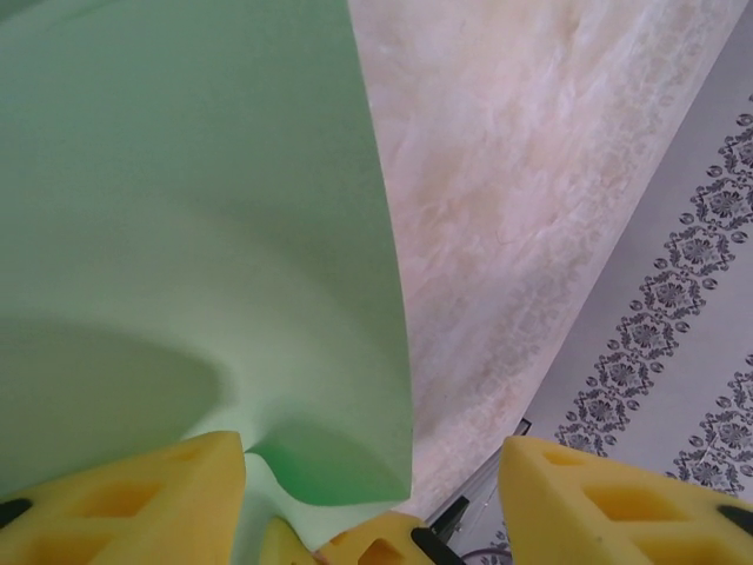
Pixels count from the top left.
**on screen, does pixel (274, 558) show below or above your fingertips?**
below

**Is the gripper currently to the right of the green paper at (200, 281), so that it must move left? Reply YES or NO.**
YES

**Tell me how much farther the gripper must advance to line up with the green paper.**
roughly 1.4 centimetres

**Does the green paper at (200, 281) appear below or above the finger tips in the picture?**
above

